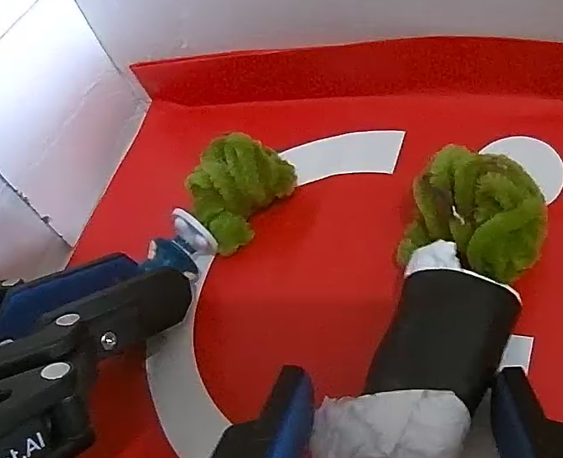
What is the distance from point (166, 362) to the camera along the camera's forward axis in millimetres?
163

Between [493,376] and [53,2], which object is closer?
[493,376]

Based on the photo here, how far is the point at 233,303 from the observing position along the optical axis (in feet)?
0.55

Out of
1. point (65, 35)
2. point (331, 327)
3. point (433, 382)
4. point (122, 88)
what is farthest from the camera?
point (122, 88)

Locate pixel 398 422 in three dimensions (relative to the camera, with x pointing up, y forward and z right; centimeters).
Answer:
(-4.1, 10.0, 2.4)

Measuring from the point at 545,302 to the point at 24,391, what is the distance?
13.0cm

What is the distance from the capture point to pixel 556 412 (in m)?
0.11

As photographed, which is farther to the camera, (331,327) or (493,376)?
(331,327)

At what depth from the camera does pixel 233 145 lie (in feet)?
0.55

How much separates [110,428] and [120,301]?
5.0 centimetres

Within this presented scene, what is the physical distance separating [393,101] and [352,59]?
2.3 cm

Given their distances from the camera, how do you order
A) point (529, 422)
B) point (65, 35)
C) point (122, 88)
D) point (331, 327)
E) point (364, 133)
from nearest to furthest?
point (529, 422), point (331, 327), point (364, 133), point (65, 35), point (122, 88)

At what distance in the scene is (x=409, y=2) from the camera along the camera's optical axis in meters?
0.15

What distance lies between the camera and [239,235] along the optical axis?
0.565 feet

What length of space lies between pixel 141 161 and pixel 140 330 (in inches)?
4.27

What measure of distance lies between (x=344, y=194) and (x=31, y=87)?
0.469 ft

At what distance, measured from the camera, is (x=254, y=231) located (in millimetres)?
180

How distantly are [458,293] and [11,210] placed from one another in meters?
0.18

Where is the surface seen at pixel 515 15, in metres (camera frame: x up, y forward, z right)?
(0.070, 0.139, 0.071)

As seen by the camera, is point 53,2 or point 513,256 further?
point 53,2

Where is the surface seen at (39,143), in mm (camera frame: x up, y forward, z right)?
(37, 204, -108)

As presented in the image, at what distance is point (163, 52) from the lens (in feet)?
0.72

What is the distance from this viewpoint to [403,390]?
106mm
